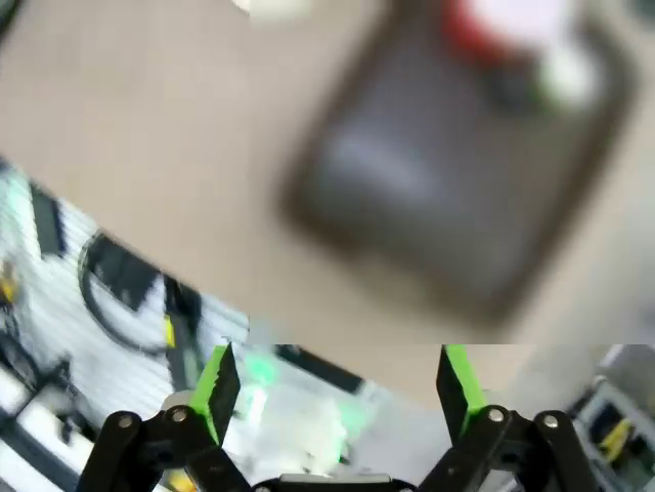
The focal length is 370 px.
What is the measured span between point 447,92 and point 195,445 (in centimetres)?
36.6

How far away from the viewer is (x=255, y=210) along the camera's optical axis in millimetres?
377

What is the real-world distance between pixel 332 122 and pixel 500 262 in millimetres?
237

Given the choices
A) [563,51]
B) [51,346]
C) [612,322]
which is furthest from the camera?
[51,346]

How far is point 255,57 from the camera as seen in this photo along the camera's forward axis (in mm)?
335

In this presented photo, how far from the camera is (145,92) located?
34.4 centimetres

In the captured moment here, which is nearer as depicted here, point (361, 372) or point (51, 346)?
point (361, 372)

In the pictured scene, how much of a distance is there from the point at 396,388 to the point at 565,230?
0.912 feet

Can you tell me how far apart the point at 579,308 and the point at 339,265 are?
31.7 centimetres

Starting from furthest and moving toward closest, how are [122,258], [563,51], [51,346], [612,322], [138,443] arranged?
1. [51,346]
2. [122,258]
3. [612,322]
4. [563,51]
5. [138,443]

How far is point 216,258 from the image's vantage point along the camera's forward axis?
391mm

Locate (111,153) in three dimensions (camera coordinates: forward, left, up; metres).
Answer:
(0.362, 0.247, 0.114)

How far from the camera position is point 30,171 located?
366mm

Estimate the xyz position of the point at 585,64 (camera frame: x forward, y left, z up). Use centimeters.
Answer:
(31.8, -30.2, 22.2)

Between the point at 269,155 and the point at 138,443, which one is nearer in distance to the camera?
the point at 138,443

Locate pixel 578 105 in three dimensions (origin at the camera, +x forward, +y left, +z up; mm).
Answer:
(333, -287, 170)

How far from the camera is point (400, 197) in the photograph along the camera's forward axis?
0.37 m

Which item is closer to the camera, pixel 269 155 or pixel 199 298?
pixel 269 155

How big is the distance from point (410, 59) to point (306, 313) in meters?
0.29

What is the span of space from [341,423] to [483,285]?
1.194 ft

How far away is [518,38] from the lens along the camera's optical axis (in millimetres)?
318

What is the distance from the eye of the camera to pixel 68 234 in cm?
55.2

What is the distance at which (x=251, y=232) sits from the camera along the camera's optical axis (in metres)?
0.38
